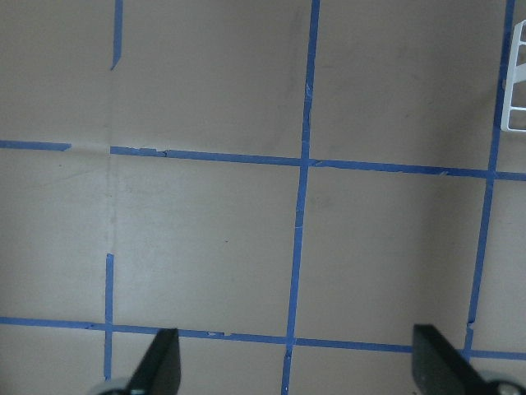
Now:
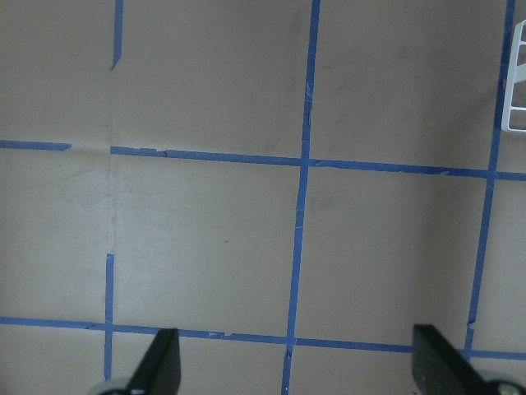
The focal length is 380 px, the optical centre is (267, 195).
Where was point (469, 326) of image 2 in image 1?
[469, 326]
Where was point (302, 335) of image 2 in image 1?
[302, 335]
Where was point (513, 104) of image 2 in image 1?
[512, 104]
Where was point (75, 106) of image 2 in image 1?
[75, 106]
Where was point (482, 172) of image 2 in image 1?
[482, 172]
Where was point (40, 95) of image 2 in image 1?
[40, 95]
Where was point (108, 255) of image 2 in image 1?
[108, 255]
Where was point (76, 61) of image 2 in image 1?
[75, 61]
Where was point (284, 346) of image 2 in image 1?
[284, 346]
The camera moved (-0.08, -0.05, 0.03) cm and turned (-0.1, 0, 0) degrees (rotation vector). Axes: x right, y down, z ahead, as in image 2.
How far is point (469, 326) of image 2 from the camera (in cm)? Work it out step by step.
Same point in image 1: (469, 326)
Lens distortion: small
Without the rotation = (469, 326) rotated by (0.1, 0, 0) degrees = (469, 325)
Shift in y = 325 - 326 = -1 px, too small to triangulate
Depth ~ 50.9 cm
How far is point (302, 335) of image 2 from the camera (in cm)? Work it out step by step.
Same point in image 1: (302, 335)
Lens distortion: small
Without the rotation = (302, 335) rotated by (0.1, 0, 0) degrees = (302, 334)
Shift in y = 334 - 335 = -1 px, too small to triangulate
Depth ~ 51.4 cm
